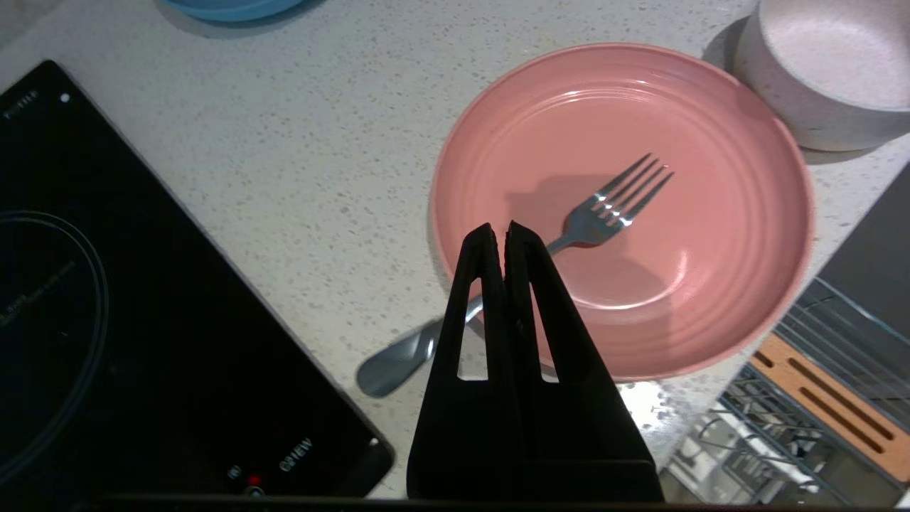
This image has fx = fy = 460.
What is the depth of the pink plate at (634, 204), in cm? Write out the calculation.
Real size ≈ 20.2 cm
Edges: (469, 106), (792, 298)
Apparent size = √((792 − 469)² + (298 − 106)²) = 376 px
Depth = focal length × real size / apparent size = 460 × 20.2 / 376 = 24.7 cm
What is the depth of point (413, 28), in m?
0.347
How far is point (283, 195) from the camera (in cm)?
31.6
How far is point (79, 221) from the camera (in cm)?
32.6
